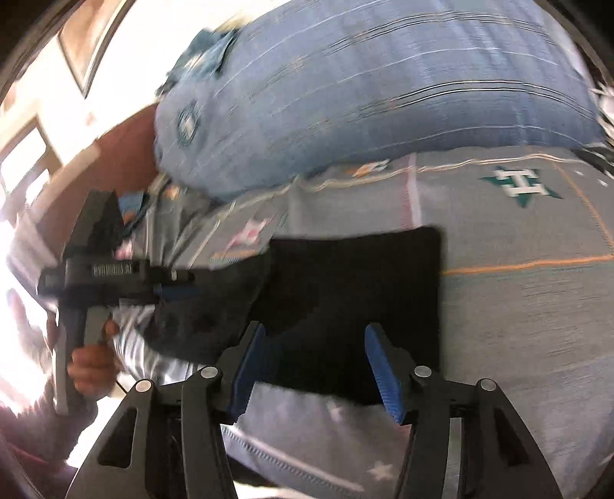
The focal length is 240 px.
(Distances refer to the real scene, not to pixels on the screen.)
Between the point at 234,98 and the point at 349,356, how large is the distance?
597mm

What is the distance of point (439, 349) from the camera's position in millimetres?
142

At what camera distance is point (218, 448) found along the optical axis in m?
0.04

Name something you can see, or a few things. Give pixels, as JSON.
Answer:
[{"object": "pants", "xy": [357, 303]}]

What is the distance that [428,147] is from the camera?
35.6 centimetres

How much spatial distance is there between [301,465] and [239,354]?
11.3 cm

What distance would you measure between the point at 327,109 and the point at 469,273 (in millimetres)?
393

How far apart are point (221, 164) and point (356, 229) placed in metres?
0.48

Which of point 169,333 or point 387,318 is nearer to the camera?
point 387,318

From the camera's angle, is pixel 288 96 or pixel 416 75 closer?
pixel 416 75

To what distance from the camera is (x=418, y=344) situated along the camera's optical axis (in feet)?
0.48

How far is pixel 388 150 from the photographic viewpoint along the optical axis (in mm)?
393

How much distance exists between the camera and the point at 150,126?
64.7 centimetres

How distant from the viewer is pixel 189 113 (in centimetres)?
52.8

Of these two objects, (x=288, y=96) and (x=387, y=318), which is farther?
(x=288, y=96)

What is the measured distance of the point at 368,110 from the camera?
35.9 cm

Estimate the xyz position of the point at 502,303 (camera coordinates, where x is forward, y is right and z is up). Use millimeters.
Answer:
(136, 145, -30)

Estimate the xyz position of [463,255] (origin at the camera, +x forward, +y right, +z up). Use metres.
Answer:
(0.179, 0.134, 0.007)
